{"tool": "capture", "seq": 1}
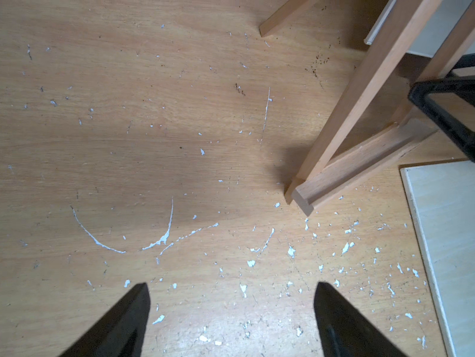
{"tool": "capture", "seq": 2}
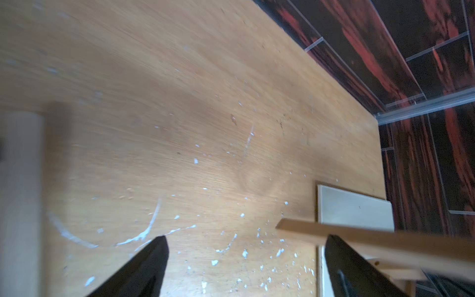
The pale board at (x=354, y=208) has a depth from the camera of 0.470 metres.
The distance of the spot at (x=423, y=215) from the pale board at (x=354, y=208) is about 0.321 metres.
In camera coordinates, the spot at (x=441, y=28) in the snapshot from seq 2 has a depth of 0.379 metres.
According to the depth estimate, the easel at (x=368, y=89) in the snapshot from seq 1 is 0.145 metres from the camera.
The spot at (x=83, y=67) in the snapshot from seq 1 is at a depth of 0.218 metres.
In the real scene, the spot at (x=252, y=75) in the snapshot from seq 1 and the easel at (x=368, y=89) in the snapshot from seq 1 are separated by 0.160 metres, point to point.
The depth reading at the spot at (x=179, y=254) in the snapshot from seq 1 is 0.207 metres.
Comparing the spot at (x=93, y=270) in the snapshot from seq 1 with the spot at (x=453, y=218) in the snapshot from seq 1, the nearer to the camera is the spot at (x=93, y=270) in the snapshot from seq 1.
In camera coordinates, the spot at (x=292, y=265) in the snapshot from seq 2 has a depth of 0.307 metres.
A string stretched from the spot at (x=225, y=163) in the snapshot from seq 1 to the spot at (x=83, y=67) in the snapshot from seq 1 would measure 0.190 metres.
